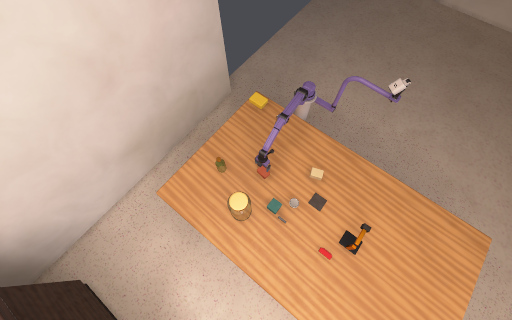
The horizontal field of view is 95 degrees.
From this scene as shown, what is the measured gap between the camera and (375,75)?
3.233 metres

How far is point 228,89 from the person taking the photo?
9.924ft

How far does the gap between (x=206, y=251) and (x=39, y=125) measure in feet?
5.436

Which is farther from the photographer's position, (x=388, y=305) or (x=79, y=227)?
(x=79, y=227)

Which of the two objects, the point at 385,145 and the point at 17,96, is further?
the point at 385,145

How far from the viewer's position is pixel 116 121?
191.5 centimetres

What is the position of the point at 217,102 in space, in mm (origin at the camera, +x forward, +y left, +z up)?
(2994, 491, 734)

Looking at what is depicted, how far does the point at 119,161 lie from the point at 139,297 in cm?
127.4

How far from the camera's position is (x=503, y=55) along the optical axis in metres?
3.380

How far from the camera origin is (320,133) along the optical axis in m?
1.969

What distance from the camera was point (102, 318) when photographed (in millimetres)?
1950

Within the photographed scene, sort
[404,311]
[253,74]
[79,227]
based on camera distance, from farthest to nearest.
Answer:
[253,74]
[79,227]
[404,311]

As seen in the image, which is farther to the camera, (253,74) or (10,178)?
(253,74)

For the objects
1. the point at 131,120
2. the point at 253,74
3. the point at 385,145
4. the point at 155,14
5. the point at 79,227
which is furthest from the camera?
the point at 253,74

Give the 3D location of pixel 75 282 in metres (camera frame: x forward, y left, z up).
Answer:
(2.090, 1.608, -1.092)

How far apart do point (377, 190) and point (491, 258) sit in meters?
1.658

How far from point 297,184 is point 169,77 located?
1.463 meters

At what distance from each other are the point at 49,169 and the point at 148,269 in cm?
122.7

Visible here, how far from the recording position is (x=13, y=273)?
1972 millimetres

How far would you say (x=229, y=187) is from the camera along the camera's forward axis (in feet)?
5.844

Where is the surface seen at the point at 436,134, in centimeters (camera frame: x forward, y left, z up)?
(285.7, -219.8, 31.1)

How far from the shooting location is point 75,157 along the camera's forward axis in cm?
180.4

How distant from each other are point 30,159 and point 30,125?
10.33 inches
